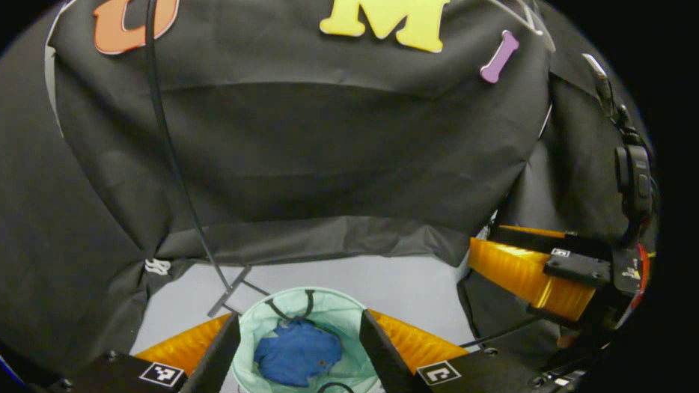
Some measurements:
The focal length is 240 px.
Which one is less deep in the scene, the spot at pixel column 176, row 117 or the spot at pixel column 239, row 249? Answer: the spot at pixel column 176, row 117
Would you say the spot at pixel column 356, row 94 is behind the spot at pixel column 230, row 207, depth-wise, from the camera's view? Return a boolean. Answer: false
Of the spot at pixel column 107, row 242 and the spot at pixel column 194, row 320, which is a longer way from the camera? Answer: the spot at pixel column 194, row 320
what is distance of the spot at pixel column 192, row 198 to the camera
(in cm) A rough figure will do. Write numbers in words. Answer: sixty-seven centimetres
